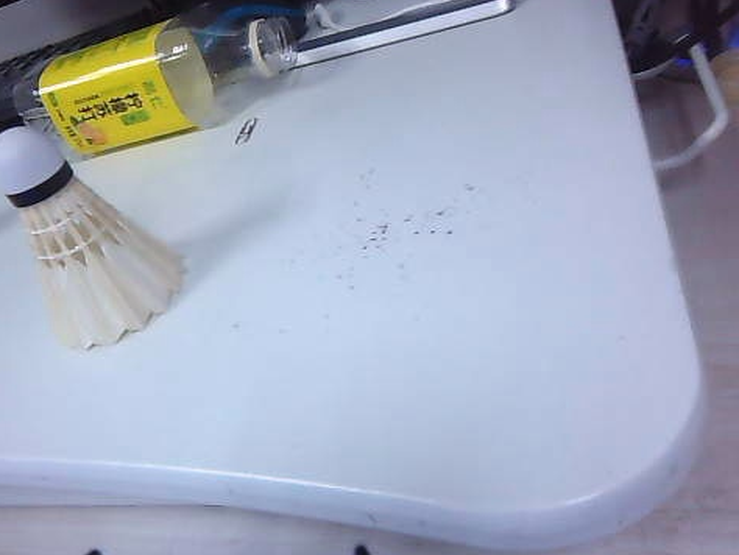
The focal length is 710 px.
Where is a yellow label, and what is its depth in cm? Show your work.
Position in the image: (106, 95)
Edge pixels: (99, 44), (126, 143)
Size in the image = √((126 − 99)² + (143 − 44)²) = 103 px
Actual size ≈ 5.9 cm
Depth = focal length × actual size ÷ size in the image = 710 × 5.9 ÷ 103 = 40.7 cm
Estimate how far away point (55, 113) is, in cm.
43.1
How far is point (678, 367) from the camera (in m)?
0.186
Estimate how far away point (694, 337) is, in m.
0.192
